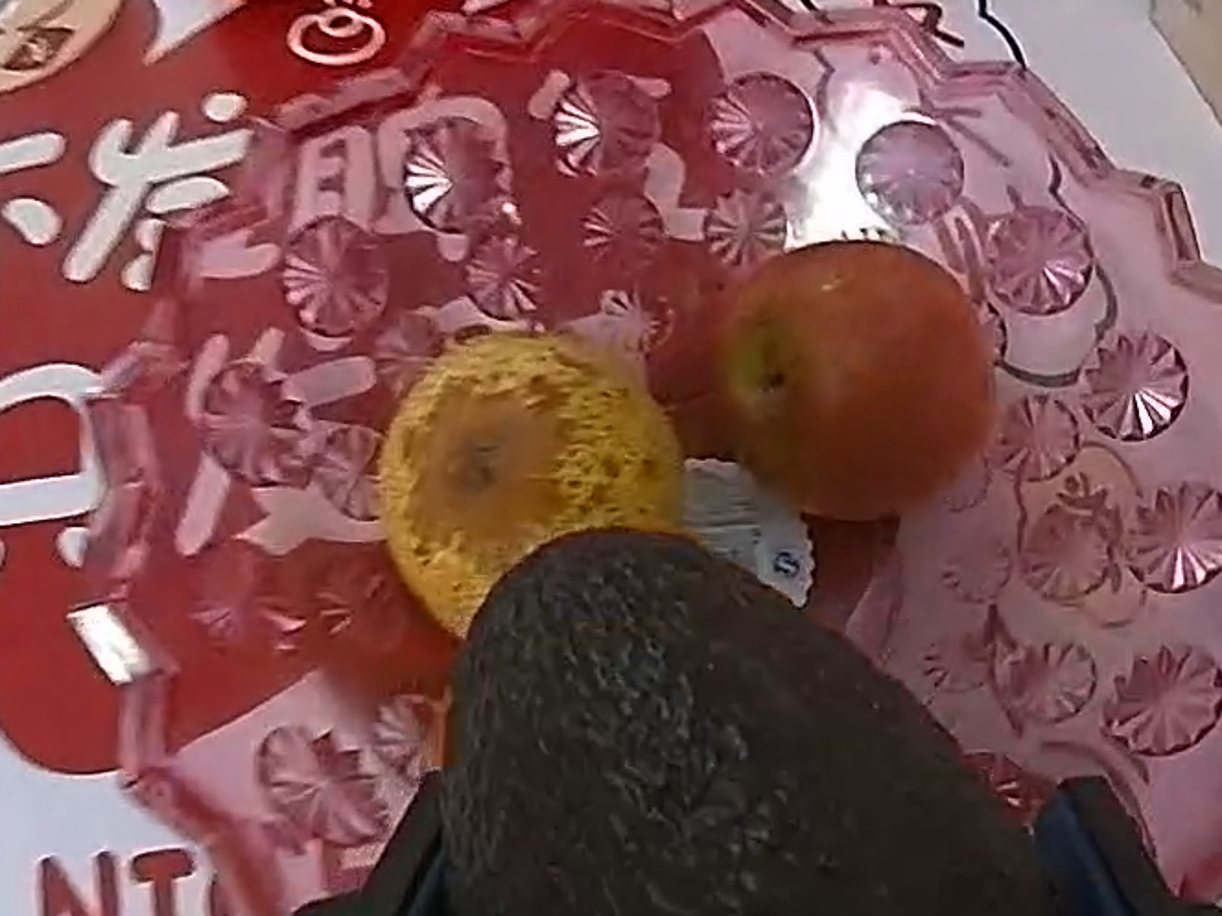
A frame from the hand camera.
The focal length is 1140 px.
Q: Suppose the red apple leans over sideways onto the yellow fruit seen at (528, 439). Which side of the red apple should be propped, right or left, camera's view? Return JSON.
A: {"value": "left"}
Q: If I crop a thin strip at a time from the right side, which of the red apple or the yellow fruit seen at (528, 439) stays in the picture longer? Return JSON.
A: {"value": "the yellow fruit"}
